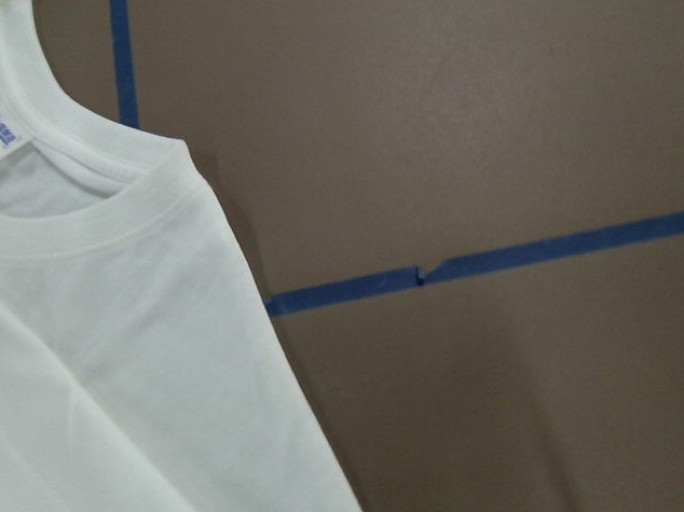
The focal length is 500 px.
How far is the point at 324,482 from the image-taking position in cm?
20.4

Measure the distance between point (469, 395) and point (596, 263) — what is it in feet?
0.261

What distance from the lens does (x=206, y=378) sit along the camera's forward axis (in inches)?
8.61

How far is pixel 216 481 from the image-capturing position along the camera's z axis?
0.208 metres

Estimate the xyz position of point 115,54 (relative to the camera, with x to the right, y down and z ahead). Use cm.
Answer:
(-12.1, -10.8, 26.6)

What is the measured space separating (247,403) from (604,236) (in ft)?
0.566

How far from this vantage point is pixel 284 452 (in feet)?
0.684

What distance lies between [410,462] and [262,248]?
113 millimetres

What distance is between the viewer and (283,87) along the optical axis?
25.3cm

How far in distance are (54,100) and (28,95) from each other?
0.052 feet

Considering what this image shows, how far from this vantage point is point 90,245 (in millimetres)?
240

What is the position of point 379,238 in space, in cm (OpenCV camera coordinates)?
(1.7, -0.8, 22.9)

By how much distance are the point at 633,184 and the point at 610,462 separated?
119 mm

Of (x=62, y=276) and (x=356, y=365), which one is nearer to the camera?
(x=356, y=365)

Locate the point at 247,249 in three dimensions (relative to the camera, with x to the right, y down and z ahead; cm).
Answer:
(-4.4, -0.3, 23.3)

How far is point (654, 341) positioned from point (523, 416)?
2.47 inches

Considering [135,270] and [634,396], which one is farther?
[135,270]

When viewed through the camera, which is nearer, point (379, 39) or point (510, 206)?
point (510, 206)

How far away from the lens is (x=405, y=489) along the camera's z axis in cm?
20.3

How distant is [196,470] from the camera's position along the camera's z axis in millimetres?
210

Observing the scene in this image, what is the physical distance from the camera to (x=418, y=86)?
0.805 feet
